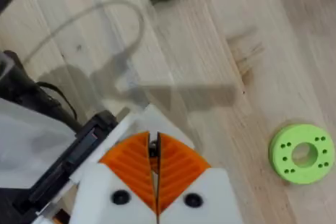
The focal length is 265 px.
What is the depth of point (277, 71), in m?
0.385
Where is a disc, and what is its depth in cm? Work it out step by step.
Pixel: (301, 152)
Edge pixels: (269, 154), (334, 154)
Apparent size = 334 - 269 = 65 px
True size ≈ 9.2 cm
Distance = focal length · true size / apparent size = 265 · 9.2 / 65 = 37.5 cm
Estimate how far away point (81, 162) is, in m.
0.205
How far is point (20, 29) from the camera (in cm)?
38.1
